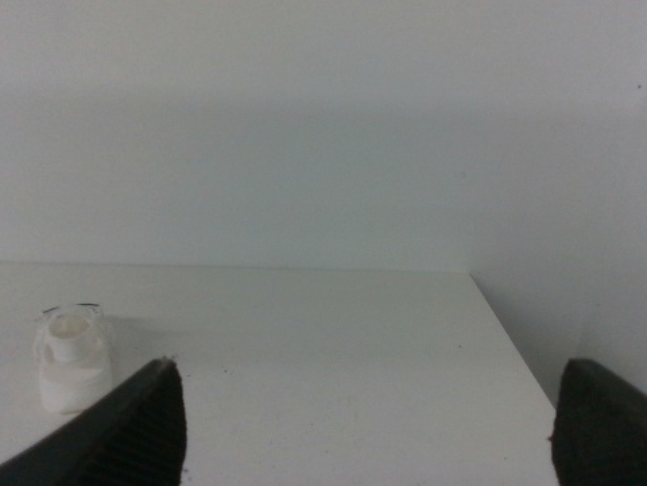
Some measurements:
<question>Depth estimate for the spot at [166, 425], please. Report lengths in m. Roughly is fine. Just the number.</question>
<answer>0.11</answer>
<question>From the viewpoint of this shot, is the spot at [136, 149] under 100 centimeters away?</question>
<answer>Yep</answer>
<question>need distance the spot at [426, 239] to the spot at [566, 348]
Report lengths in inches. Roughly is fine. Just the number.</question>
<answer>9</answer>
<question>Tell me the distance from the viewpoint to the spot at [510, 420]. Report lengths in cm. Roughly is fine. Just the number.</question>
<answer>44</answer>
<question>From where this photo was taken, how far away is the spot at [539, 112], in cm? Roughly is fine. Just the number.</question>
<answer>61</answer>
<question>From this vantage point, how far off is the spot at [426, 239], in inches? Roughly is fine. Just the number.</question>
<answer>26</answer>
